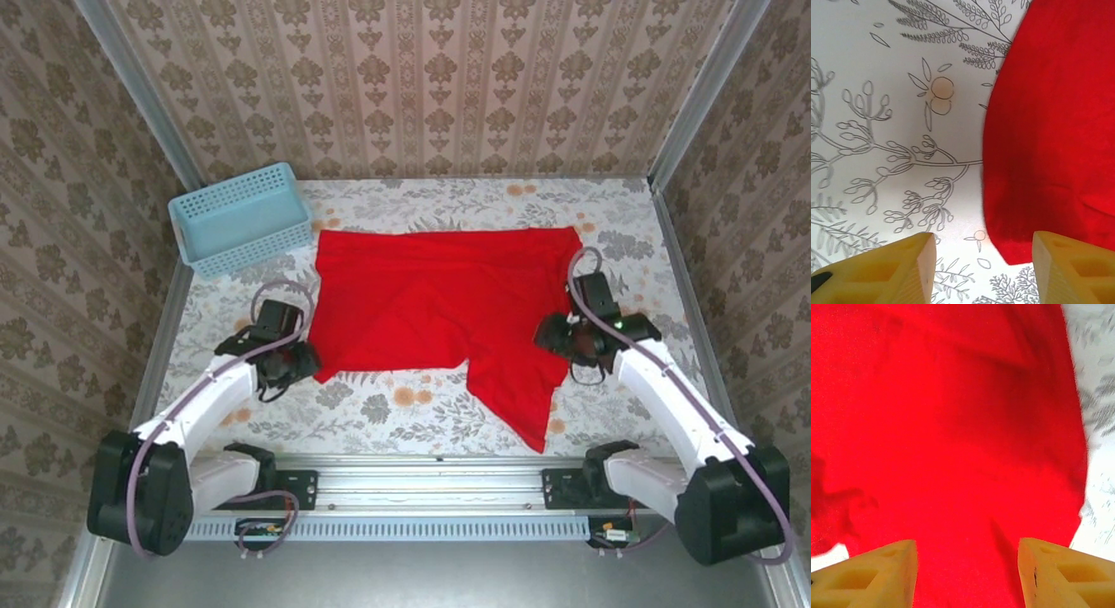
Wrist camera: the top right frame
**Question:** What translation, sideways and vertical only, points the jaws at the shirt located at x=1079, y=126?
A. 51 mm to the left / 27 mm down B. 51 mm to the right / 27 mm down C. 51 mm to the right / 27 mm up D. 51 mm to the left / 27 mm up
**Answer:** C

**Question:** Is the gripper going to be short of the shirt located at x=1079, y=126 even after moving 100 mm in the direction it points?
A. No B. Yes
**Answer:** A

